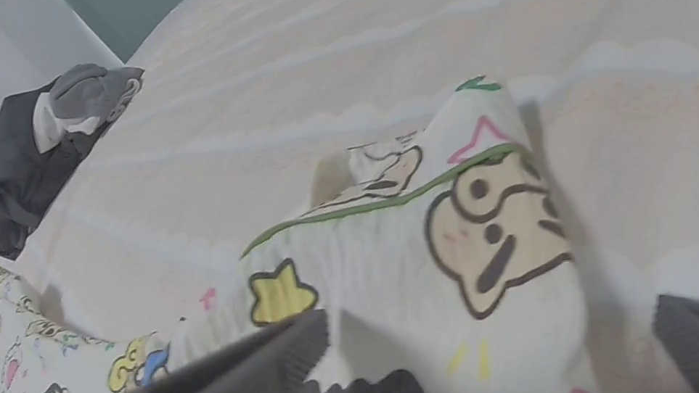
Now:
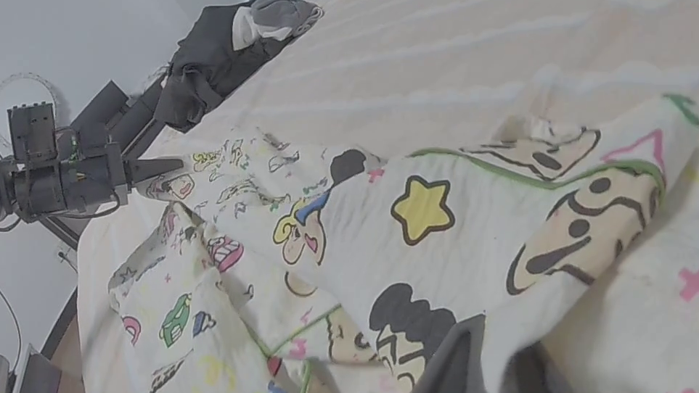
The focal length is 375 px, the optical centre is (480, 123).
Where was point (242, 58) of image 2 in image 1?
[53, 161]
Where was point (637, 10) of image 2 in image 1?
[546, 331]
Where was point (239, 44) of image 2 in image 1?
[44, 145]
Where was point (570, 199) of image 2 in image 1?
moved
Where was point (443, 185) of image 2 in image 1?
moved
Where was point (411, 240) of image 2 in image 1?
moved
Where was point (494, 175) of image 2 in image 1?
moved
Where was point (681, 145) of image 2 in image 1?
moved
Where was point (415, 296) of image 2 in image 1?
moved
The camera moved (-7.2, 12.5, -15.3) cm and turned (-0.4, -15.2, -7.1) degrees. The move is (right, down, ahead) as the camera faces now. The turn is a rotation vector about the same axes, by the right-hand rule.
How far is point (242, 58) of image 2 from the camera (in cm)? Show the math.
Same point in image 1: (53, 161)
Lens distortion: too large to triangulate
Depth ~ 75.7 cm
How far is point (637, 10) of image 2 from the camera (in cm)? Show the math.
Same point in image 1: (546, 331)
Lens distortion: too large to triangulate
Depth ~ 22.8 cm
